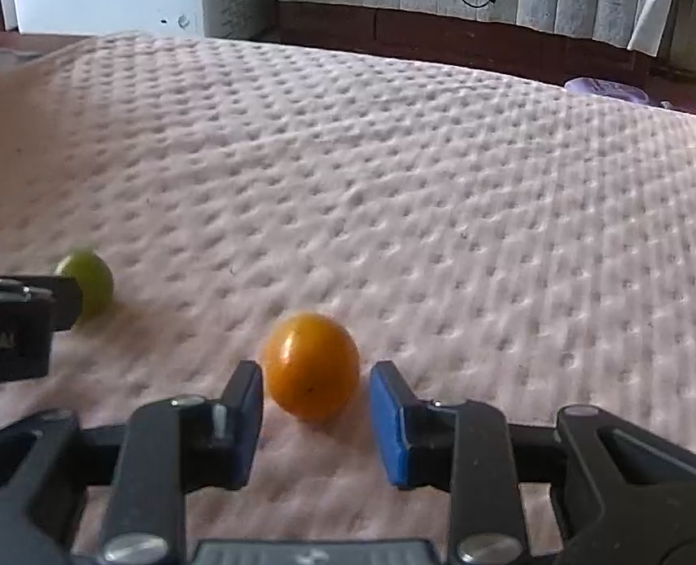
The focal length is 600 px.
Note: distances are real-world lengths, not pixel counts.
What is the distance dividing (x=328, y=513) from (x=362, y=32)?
5.848 ft

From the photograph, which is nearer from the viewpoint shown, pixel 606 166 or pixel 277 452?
pixel 277 452

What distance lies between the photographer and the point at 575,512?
0.248ft

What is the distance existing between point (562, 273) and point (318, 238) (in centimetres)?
11.7

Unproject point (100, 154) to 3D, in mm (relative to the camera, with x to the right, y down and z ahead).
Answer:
(-152, -77, 344)

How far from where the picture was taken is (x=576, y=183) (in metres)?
0.337

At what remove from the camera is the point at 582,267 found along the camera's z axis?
0.275 meters

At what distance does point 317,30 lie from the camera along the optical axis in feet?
5.906

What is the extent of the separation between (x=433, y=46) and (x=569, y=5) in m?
0.428

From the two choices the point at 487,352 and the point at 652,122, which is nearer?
the point at 487,352

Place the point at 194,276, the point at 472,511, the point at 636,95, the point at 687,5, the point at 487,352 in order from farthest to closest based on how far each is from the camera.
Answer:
the point at 687,5 → the point at 636,95 → the point at 194,276 → the point at 487,352 → the point at 472,511

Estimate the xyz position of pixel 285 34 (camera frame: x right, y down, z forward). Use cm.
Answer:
(-20.1, -80.9, 185.7)

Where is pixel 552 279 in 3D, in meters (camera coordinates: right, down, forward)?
(0.094, 0.000, 0.267)

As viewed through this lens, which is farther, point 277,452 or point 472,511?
point 277,452

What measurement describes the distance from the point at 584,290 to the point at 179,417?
217 millimetres

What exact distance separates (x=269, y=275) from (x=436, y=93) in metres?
0.234

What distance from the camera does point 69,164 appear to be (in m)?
0.336

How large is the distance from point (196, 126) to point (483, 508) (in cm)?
35.9

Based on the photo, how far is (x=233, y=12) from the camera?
1.777 meters

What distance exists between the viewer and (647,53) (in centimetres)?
147.6

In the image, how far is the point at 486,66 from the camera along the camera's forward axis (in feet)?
5.500

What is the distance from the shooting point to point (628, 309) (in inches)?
9.88

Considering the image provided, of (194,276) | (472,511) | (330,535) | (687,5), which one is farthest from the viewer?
(687,5)
